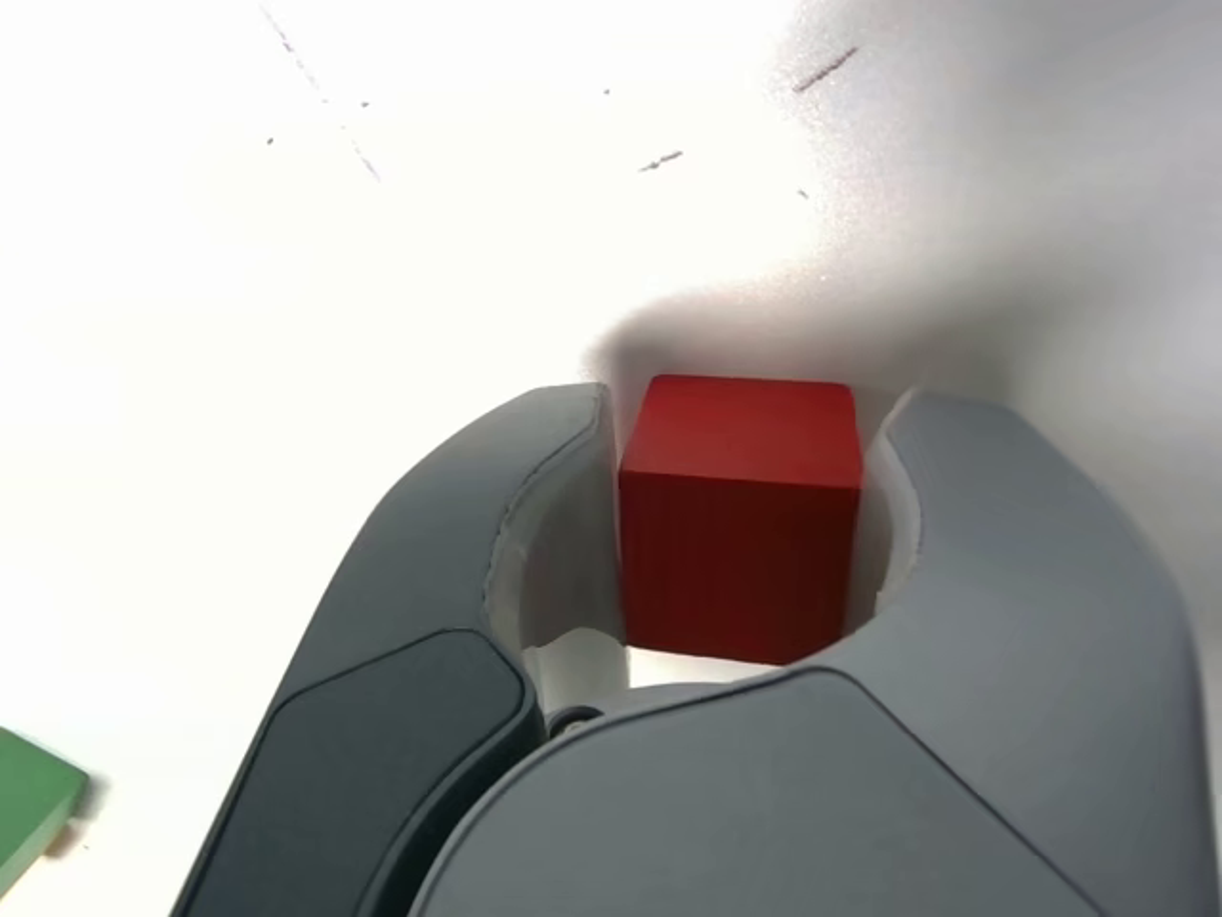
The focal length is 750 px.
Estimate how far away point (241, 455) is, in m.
0.188
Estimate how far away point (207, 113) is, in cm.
14.4
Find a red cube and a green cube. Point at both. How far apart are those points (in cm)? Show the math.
Red cube: at (741, 516), depth: about 11.4 cm
Green cube: at (31, 803), depth: about 27.6 cm
Difference across the image: about 26.4 cm
Depth difference = 27.6 - 11.4 = 16.2 cm
Straight-line distance = sqrt(difference across the image^2 + depth difference^2) = sqrt(26.4^2 + 16.2^2) = 31.0 cm
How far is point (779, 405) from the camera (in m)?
0.134
